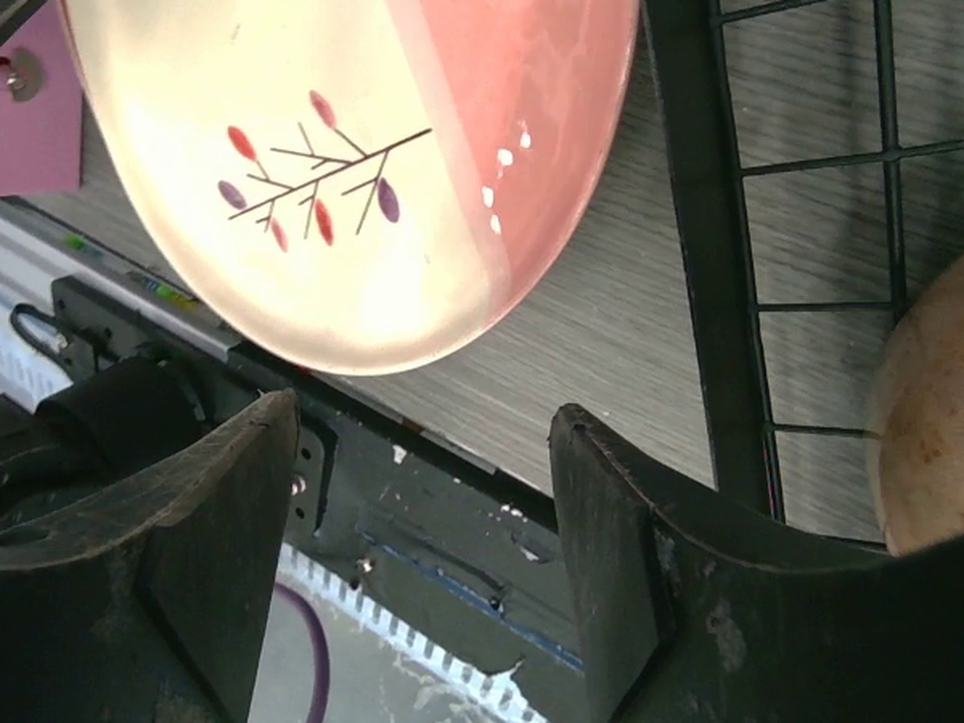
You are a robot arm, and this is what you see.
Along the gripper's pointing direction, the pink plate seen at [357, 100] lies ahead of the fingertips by 91 mm.
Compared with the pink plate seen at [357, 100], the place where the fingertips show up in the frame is lower.
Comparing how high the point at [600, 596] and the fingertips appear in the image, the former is lower.
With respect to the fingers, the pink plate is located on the left.
